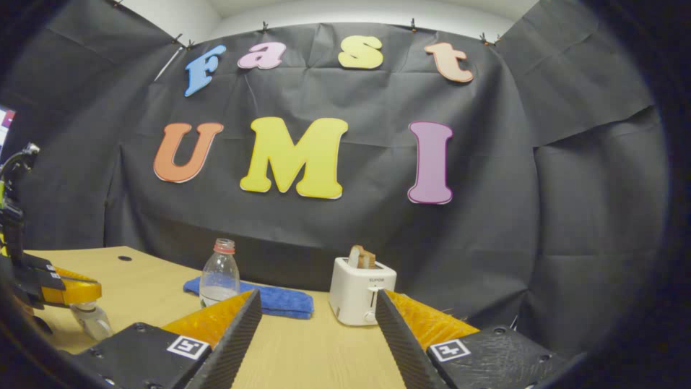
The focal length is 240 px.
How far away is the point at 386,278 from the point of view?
1.667 feet

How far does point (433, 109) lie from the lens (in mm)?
780

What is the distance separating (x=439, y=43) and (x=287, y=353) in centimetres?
138.4

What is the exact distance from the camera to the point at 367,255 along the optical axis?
2.012 feet

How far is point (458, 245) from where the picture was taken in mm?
704

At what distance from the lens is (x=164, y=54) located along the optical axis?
895 mm

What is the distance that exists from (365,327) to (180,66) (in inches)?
69.11

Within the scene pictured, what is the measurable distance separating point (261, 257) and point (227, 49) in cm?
128.3

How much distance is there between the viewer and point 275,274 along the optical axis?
755 millimetres

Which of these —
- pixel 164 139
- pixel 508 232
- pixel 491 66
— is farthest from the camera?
pixel 164 139

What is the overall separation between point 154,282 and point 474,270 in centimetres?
103.2

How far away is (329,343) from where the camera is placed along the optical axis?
401 millimetres

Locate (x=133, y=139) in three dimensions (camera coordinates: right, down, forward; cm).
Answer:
(-114.8, -34.7, 82.4)

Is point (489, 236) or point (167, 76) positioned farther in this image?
point (167, 76)

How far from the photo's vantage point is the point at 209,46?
971mm

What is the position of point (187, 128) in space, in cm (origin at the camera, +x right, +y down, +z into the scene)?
(-73.5, -35.6, 85.5)

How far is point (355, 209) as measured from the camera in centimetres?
75.7

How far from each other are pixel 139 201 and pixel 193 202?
0.375m

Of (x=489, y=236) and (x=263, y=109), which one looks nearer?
(x=489, y=236)

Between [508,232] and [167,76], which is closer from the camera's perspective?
[508,232]

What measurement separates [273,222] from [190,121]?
0.711 metres

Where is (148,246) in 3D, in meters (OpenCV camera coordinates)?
(-0.905, 0.281, 0.752)

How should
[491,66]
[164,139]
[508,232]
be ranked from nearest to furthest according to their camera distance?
[508,232]
[491,66]
[164,139]
